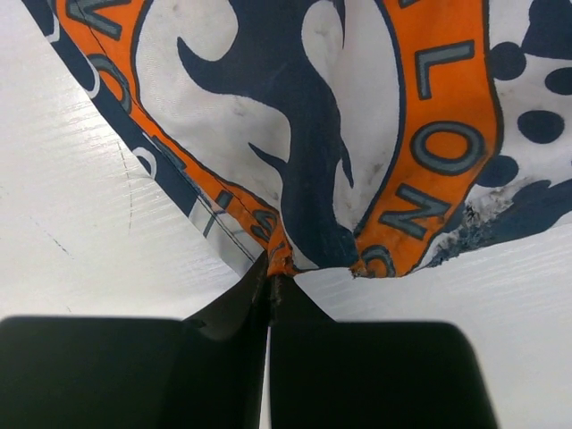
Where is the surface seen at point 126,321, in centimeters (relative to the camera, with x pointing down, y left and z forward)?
(1.0, 1.6, 3.4)

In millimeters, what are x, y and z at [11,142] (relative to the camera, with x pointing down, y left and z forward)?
(-27, 99, 125)

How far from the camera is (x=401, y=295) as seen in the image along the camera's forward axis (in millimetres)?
160

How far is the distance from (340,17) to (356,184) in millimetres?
55

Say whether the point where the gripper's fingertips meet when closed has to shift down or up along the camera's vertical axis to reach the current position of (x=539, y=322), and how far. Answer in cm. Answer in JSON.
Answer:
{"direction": "down", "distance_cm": 3.5}

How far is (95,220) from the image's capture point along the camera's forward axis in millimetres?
138

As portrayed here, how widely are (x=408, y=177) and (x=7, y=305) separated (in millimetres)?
177

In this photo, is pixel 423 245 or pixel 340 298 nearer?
pixel 423 245

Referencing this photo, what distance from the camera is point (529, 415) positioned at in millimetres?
198

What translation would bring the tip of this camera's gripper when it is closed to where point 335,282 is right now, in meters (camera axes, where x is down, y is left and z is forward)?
(0.012, -0.028, 0.005)

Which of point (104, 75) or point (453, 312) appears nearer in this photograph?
point (104, 75)

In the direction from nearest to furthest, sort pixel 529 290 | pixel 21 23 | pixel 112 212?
1. pixel 21 23
2. pixel 112 212
3. pixel 529 290

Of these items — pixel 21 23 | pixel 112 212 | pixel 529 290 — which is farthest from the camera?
pixel 529 290

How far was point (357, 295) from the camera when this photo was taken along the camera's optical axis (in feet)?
0.52

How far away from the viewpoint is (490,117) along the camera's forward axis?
120 millimetres

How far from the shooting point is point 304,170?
12.4 cm

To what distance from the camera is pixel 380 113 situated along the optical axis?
12.0 cm

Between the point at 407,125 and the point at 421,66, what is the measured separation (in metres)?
0.02

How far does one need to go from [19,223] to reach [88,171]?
38 mm

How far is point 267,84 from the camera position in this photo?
11.6 centimetres

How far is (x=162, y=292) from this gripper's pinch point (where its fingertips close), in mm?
51

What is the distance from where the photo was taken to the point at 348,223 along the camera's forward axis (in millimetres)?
132

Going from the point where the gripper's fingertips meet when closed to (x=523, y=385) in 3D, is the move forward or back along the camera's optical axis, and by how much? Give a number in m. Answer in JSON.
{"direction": "forward", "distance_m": 0.038}

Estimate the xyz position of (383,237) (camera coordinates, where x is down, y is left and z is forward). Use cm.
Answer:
(0.7, -3.7, 13.4)

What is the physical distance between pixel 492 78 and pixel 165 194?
12.3 centimetres

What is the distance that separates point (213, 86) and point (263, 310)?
0.246 feet

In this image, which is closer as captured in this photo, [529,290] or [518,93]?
[518,93]
